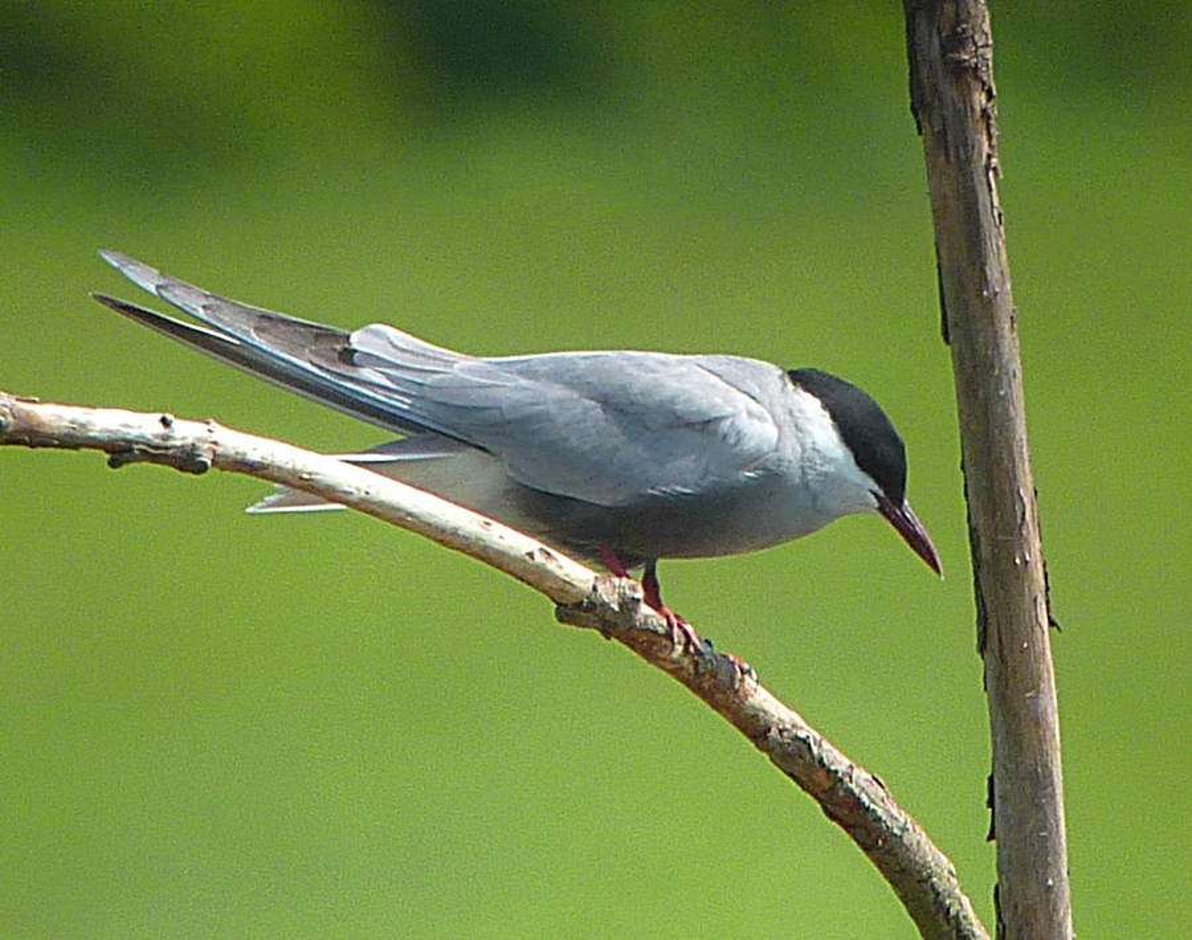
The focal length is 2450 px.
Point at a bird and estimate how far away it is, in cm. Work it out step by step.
Location: (576, 436)
Opposite edges: (99, 297), (927, 535)
Size in pixels = √((927 − 99)² + (535 − 297)²) = 862 px
Physical size ≈ 26.0 cm
Depth = focal length × physical size / size in pixels = 2450 × 26.0 / 862 = 73.9 cm
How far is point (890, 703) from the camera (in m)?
0.995
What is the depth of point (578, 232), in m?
0.978
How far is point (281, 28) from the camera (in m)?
0.937
